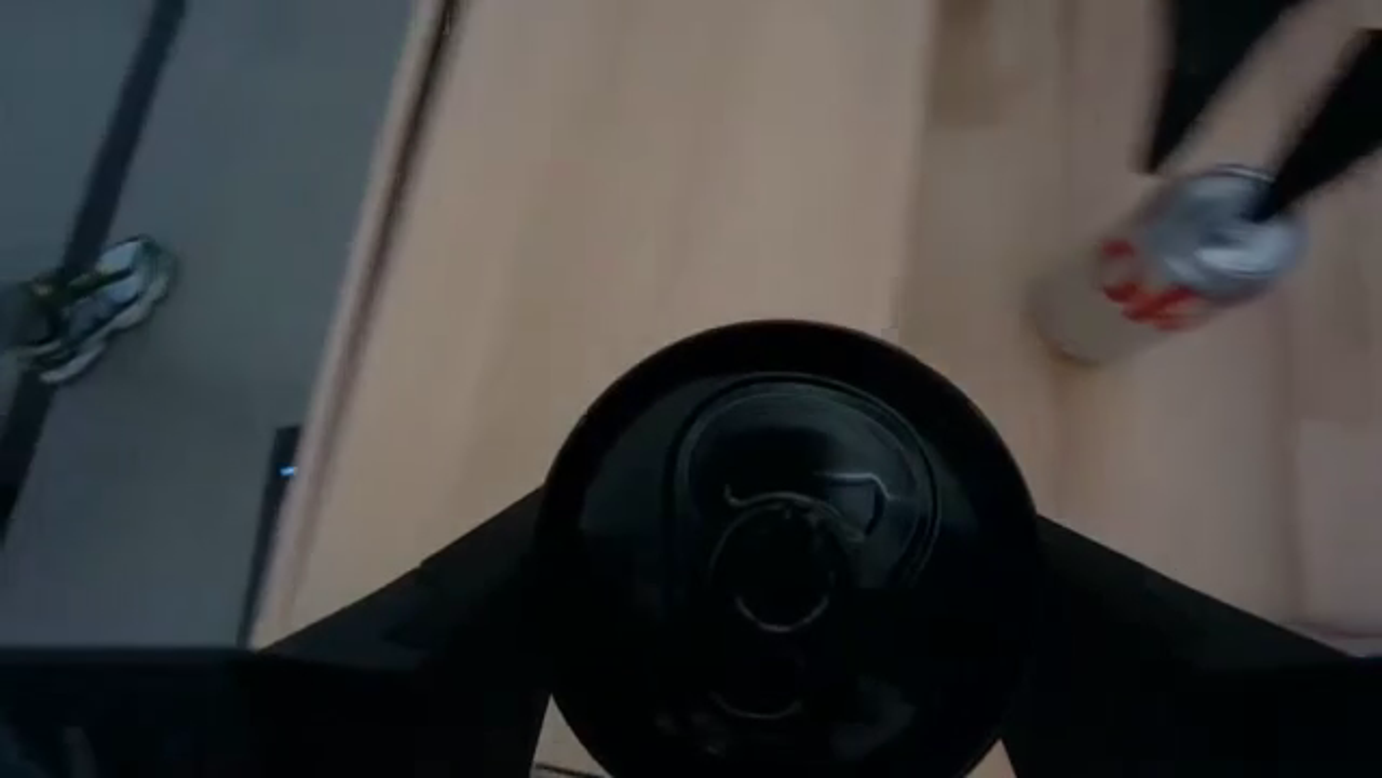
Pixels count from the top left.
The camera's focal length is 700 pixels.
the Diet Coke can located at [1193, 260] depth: 0.297m
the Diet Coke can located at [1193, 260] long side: 0.126m
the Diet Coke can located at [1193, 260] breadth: 0.058m
